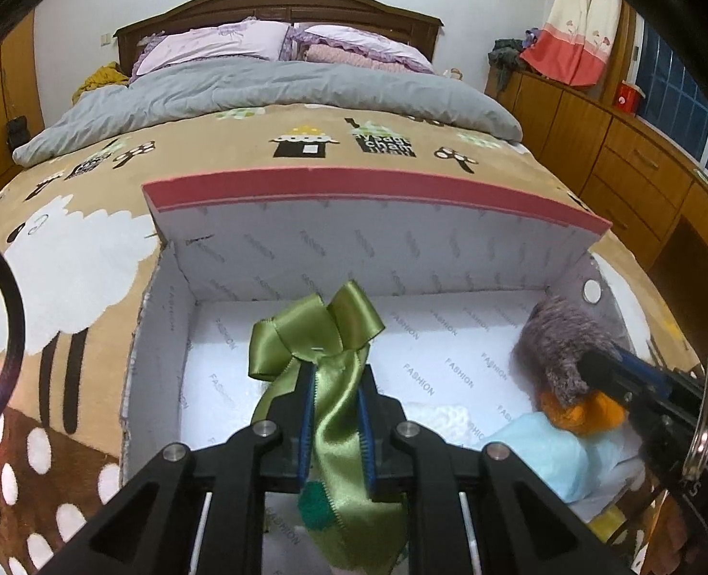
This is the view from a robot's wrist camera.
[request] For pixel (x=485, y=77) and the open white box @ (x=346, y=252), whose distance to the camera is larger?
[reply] Pixel (x=485, y=77) is more distant.
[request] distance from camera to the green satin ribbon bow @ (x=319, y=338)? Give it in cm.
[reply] Somewhere near 12.1 centimetres.
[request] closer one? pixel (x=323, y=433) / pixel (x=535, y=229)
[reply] That's pixel (x=323, y=433).
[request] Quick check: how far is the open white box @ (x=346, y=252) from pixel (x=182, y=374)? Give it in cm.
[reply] My estimate is 11.1 centimetres.
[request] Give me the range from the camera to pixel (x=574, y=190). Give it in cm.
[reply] Looks like 112.5 centimetres.
